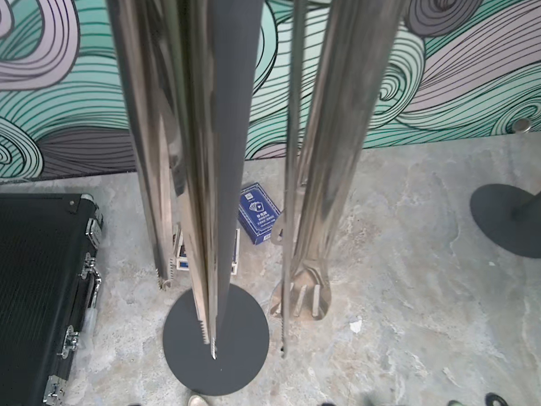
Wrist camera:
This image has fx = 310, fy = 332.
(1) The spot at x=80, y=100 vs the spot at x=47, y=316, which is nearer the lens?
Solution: The spot at x=47, y=316.
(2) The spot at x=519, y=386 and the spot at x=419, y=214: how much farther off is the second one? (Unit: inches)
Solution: 5.8in.
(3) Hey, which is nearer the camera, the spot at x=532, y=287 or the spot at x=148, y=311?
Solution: The spot at x=148, y=311.
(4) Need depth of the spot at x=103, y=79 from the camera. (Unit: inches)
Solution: 17.8in.
